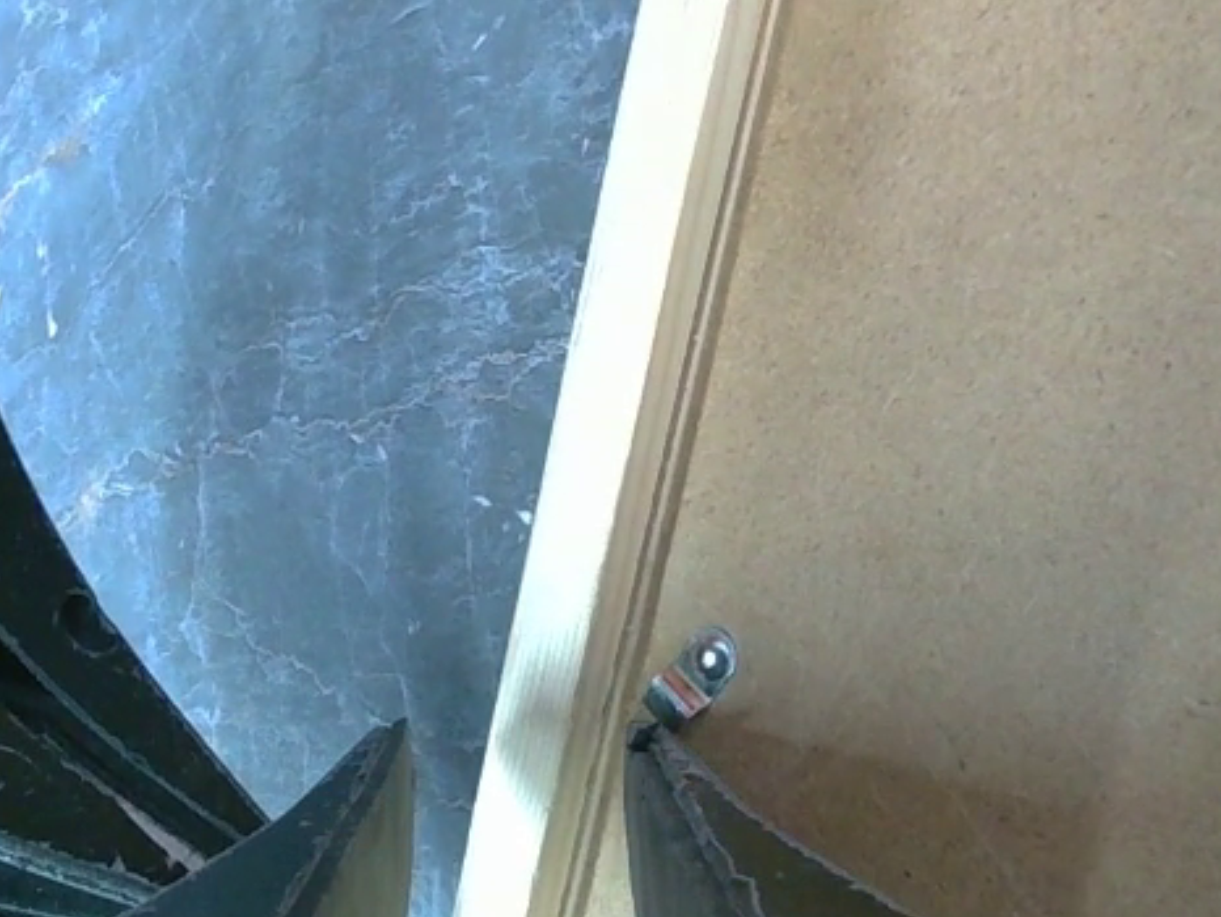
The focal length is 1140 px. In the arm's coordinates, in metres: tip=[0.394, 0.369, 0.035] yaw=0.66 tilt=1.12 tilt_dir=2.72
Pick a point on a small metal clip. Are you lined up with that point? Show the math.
Small metal clip: pixel (687, 685)
Where the gripper would land if lowered vertically: (558, 746)
Error right in the image ~ 0.018 m
Error up in the image ~ 0.008 m
Image right, in the arm's axes = (cos(yaw), sin(yaw)) = (cos(0.66), sin(0.66)) = (0.790, 0.613)
Image up, in the arm's axes = (-sin(yaw), cos(yaw)) = (-0.613, 0.790)
Move = error right * image right + error up * image up = 0.018 * (0.790, 0.613) + 0.008 * (-0.613, 0.790) = (0.009, 0.017) m
Target = tip + move = (0.394, 0.369) + (0.009, 0.017) = (0.403, 0.386) m
Distance to move = sqrt(0.009**2 + 0.017**2) = 0.019 m
Lined up (within 0.02 m)? 0.019 < 0.02, so yes
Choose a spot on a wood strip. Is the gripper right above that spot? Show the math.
Wood strip: pixel (687, 153)
Where the gripper would land if lowered vertically: (558, 746)
Error right in the image ~ 0.025 m
Error up in the image ~ 0.073 m
Image right, in the arm's axes = (cos(yaw), sin(yaw)) = (cos(0.66), sin(0.66)) = (0.790, 0.613)
Image up, in the arm's axes = (-sin(yaw), cos(yaw)) = (-0.613, 0.790)
Move = error right * image right + error up * image up = 0.025 * (0.790, 0.613) + 0.073 * (-0.613, 0.790) = (-0.025, 0.073) m
Target = tip + move = (0.394, 0.369) + (-0.025, 0.073) = (0.369, 0.442) m
Distance to move = sqrt((-0.025)**2 + 0.073**2) = 0.077 m
Lined up (within 0.02 m)? 0.077 >= 0.02, so no
